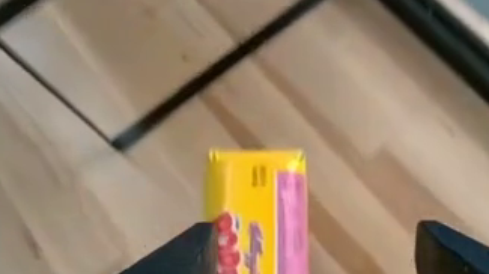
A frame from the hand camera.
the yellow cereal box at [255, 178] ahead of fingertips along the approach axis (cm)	6.5
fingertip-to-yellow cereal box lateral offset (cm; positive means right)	-1.8
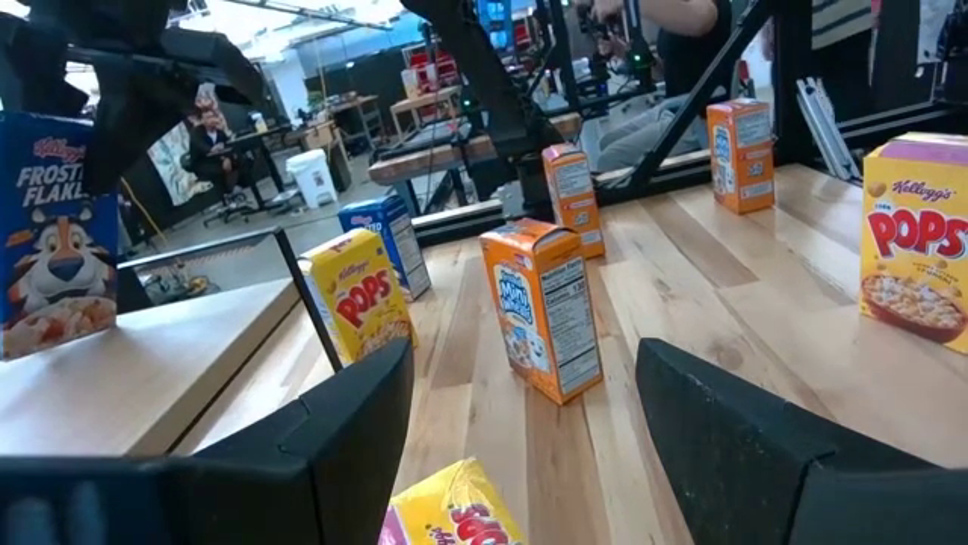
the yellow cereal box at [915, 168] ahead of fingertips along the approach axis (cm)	20.4
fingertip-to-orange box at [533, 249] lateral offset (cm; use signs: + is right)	1.9
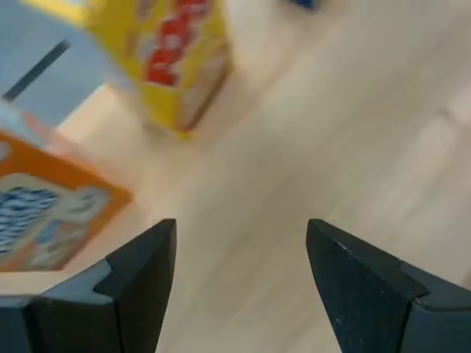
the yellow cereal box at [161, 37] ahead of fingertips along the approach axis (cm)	6.2
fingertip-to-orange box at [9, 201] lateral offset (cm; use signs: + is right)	-9.7
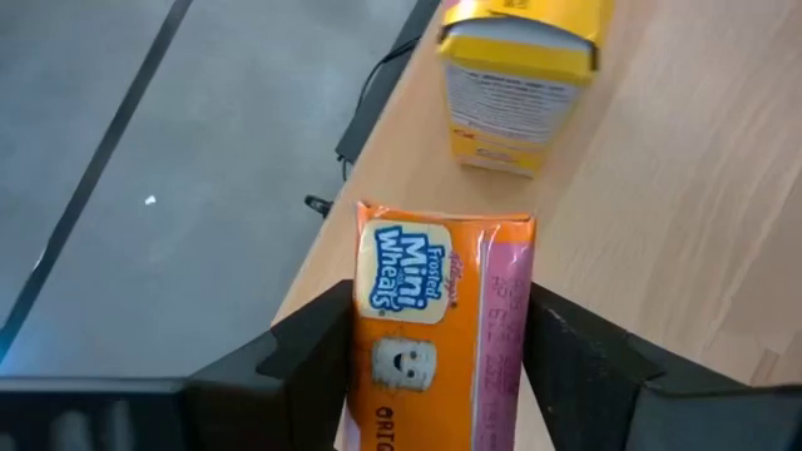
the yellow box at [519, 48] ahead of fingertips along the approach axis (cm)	0.7
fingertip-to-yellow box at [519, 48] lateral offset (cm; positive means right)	1.7
